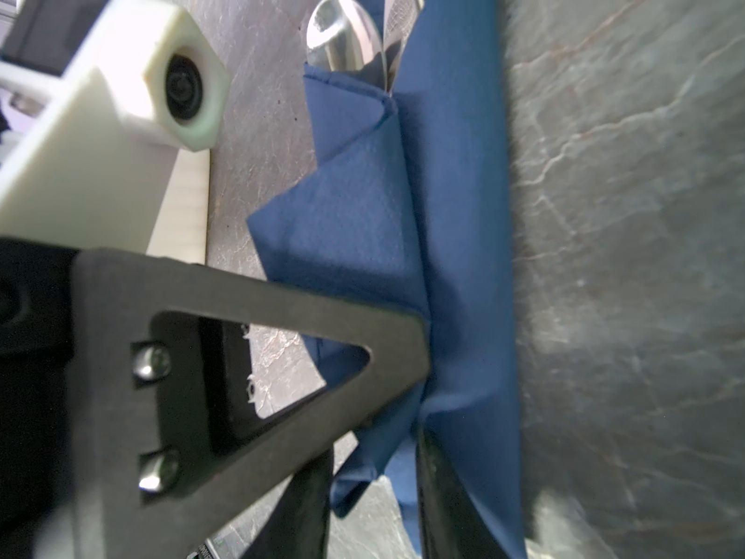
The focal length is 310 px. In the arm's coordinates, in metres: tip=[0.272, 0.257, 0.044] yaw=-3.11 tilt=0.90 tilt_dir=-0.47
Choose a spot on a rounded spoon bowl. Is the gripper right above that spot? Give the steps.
Rounded spoon bowl: pixel (342, 43)
Where the gripper would land: (370, 448)
Error right in the picture ≈ -0.033 m
Error up in the picture ≈ 0.128 m
Picture right, in the arm's axes = (cos(yaw), sin(yaw)) = (cos(-3.11), sin(-3.11)) = (-1.000, -0.032)
Picture up, in the arm's axes = (-sin(yaw), cos(yaw)) = (0.032, -1.000)
Move = error right * picture right + error up * picture up = -0.033 * (-1.000, -0.032) + 0.128 * (0.032, -1.000) = (0.037, -0.127) m
New position = tip + move = (0.272, 0.257) + (0.037, -0.127) = (0.309, 0.130) m
Distance to move = sqrt(0.037^2 + (-0.127)^2) = 0.132 m
Lined up (within 0.02 m)? 0.132 >= 0.02, so no
